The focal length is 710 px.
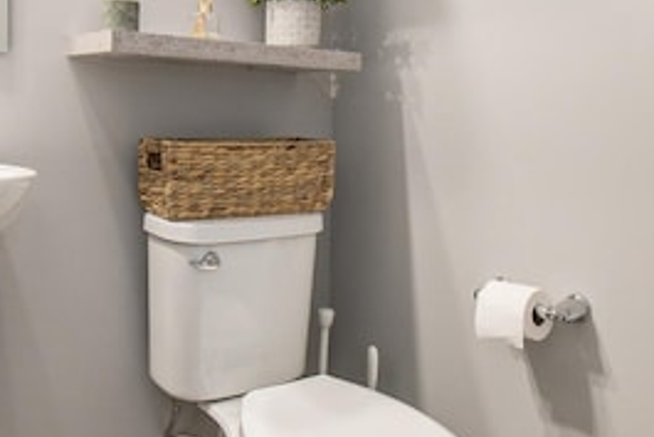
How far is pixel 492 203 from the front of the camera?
154 centimetres

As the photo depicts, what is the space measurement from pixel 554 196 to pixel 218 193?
25.8 inches

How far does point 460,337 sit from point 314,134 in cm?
62

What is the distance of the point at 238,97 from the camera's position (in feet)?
5.56

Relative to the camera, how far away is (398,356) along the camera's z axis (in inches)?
70.1

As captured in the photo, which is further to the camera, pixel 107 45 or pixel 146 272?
pixel 146 272

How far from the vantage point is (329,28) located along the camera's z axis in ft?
6.03

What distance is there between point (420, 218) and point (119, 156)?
70 cm

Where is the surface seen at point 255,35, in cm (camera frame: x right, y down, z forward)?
(-18, -45, 170)

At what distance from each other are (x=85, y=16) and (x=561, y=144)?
1.00 metres

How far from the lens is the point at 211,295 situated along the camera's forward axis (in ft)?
4.77

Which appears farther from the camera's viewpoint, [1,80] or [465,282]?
[465,282]

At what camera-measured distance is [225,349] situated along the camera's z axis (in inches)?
58.6

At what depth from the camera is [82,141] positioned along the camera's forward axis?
1458mm

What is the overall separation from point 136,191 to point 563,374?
94 cm

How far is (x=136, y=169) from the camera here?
60.5 inches

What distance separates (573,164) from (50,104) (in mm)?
1039

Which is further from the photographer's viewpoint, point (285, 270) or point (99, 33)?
point (285, 270)

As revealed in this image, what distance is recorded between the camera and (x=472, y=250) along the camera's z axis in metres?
1.58

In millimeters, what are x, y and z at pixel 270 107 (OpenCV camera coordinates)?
(-147, -284, 1759)

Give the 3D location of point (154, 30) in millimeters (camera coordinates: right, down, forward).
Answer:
(-393, -426, 1539)
